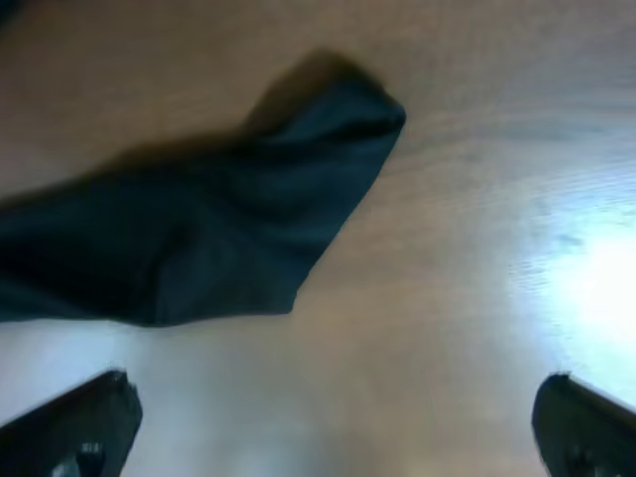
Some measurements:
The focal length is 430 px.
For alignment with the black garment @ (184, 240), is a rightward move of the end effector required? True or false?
False

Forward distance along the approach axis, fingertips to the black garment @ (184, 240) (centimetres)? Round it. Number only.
15

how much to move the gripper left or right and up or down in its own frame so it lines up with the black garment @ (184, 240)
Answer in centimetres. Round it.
left: 9; down: 3

